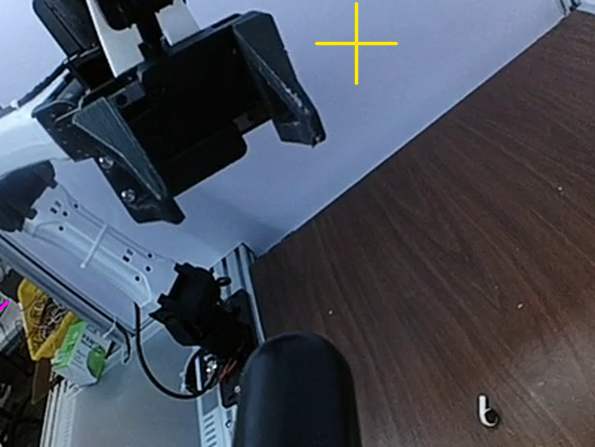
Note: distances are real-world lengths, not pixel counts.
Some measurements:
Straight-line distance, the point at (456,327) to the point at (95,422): 0.649 meters.
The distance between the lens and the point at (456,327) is 0.492 meters.
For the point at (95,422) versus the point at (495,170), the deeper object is the point at (95,422).
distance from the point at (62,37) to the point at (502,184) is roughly 0.499 meters
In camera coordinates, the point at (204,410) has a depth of 0.643 meters.
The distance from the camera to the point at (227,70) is 0.238 meters.
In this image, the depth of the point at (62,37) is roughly 0.297 meters.
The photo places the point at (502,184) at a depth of 0.576 meters.
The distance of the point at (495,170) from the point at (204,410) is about 0.495 meters.
